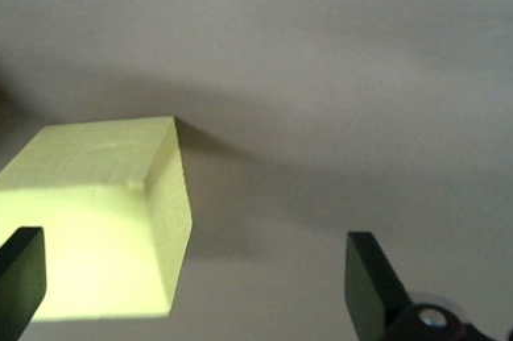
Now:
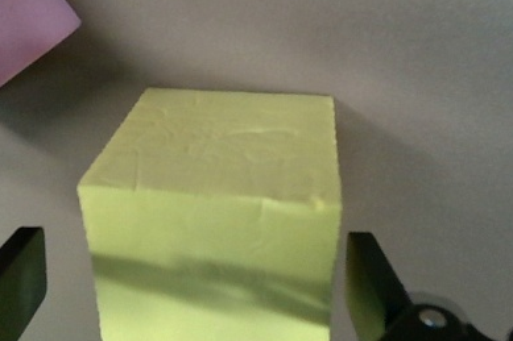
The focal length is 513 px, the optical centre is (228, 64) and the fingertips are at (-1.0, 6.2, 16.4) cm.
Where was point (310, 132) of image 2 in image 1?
[146, 141]
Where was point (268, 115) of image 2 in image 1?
[122, 134]
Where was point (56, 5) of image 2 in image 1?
out of view
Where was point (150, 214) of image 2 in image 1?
[27, 205]
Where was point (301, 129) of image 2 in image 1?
[141, 140]
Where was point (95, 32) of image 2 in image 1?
[6, 90]
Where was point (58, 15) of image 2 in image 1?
out of view
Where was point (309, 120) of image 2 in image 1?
[149, 134]
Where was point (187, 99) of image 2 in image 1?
[71, 130]
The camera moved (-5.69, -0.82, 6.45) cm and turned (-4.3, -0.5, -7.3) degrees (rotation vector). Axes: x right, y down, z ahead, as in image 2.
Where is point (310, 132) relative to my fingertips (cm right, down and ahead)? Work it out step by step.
Same point in image 1: (146, 141)
Lens distortion: small
With the camera's turn undone = (146, 141) rotated by (4.3, 0.5, 7.3) degrees = (145, 91)
Disparity in x = 145 - 310 = -165 px
Pixels from centre = 145 - 228 = -83 px
Depth = (focal length * move right - pixels from centre * move ahead) / disparity = (513 * (-5.69) - (-83) * 6.45) / (-165) = (-2918.97 - (-535.35)) / (-165) = -2383.62 / (-165) = 14.4 cm
Right of the camera = (x - centre x) * depth / focal length = (310 - 228) * 14.4 / 513 = 2.3 cm
Down from the camera = (y - centre y) * depth / focal length = (132 - 64) * 14.4 / 513 = 1.9 cm
Offset = (right, down, depth) - fingertips = (2.3, 1.9, 14.4) - (-1.0, 6.2, 16.4) = (3.3, -4.3, -2.0) cm
Would closing now pinch that exact spot? no
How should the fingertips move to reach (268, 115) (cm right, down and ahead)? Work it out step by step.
Same point in image 1: (122, 134)
Lens distortion: small
With the camera's turn undone = (122, 134) rotated by (4.3, 0.5, 7.3) degrees = (122, 82)
Disparity in x = 122 - 268 = -146 px
Pixels from centre = 122 - 228 = -106 px
Depth = (focal length * move right - pixels from centre * move ahead) / disparity = (513 * (-5.69) - (-106) * 6.45) / (-146) = (-2918.97 - (-683.7)) / (-146) = -2235.27 / (-146) = 15.3 cm
Right of the camera = (x - centre x) * depth / focal length = (268 - 228) * 15.3 / 513 = 1.2 cm
Down from the camera = (y - centre y) * depth / focal length = (115 - 64) * 15.3 / 513 = 1.5 cm
Offset = (right, down, depth) - fingertips = (1.2, 1.5, 15.3) - (-1.0, 6.2, 16.4) = (2.2, -4.7, -1.1) cm
Would closing now pinch that exact spot? no
